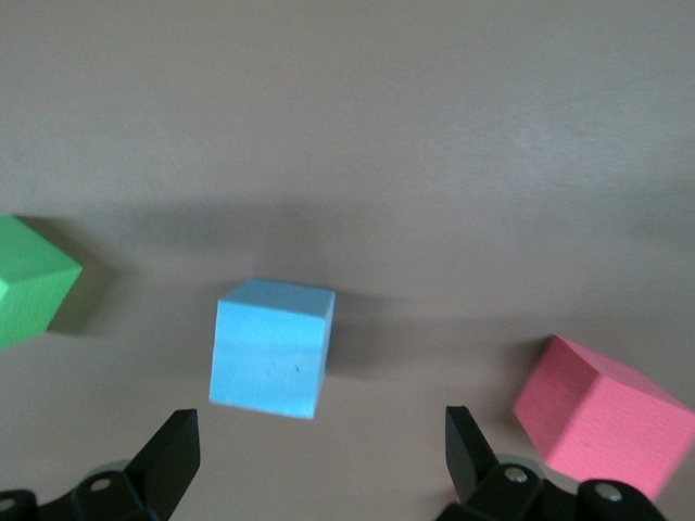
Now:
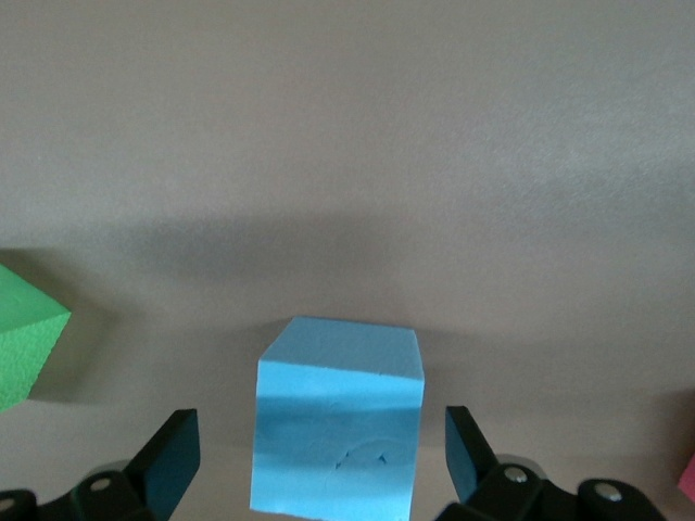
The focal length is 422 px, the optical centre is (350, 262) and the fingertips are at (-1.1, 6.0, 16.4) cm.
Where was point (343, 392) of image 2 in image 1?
[273, 325]
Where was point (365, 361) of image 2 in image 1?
[292, 307]
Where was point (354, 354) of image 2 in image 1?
[285, 302]
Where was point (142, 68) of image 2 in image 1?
[145, 87]
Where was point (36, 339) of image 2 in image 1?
[56, 286]
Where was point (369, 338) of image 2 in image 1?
[300, 294]
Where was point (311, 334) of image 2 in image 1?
[258, 289]
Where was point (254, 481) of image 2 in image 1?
[212, 379]
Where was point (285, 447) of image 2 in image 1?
[233, 359]
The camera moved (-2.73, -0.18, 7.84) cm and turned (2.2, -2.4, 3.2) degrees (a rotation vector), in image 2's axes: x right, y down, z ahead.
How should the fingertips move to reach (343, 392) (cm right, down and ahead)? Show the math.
In image 1: (273, 325)
Lens distortion: small
With the camera's turn undone = (273, 325) rotated by (-2.2, 2.4, -3.2) degrees = (295, 345)
Disparity in x = 295 - 343 = -48 px
Pixels from centre = 295 - 350 = -55 px
Depth = (focal length * move right - pixels from centre * move ahead) / disparity = (422 * (-2.73) - (-55) * 7.84) / (-48) = (-1152.06 - (-431.2)) / (-48) = -720.86 / (-48) = 15.0 cm
Right of the camera = (x - centre x) * depth / focal length = (343 - 350) * 15.0 / 422 = -0.2 cm
Down from the camera = (y - centre y) * depth / focal length = (392 - 262) * 15.0 / 422 = 4.6 cm
From the fingertips = (right, down, depth) - fingertips = (-0.2, 4.6, 15.0) - (-1.1, 6.0, 16.4) = (0.9, -1.4, -1.4) cm
Between the fingers? maybe
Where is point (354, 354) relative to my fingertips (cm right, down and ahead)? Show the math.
In image 1: (285, 302)
Lens distortion: small
With the camera's turn undone = (285, 302) rotated by (-2.2, 2.4, -3.2) degrees = (306, 321)
Disparity in x = 306 - 354 = -48 px
Pixels from centre = 306 - 350 = -44 px
Depth = (focal length * move right - pixels from centre * move ahead) / disparity = (422 * (-2.73) - (-44) * 7.84) / (-48) = (-1152.06 - (-344.96)) / (-48) = -807.1 / (-48) = 16.8 cm
Right of the camera = (x - centre x) * depth / focal length = (354 - 350) * 16.8 / 422 = 0.2 cm
Down from the camera = (y - centre y) * depth / focal length = (354 - 262) * 16.8 / 422 = 3.7 cm
From the fingertips = (right, down, depth) - fingertips = (0.2, 3.7, 16.8) - (-1.1, 6.0, 16.4) = (1.3, -2.3, 0.4) cm
Between the fingers? no
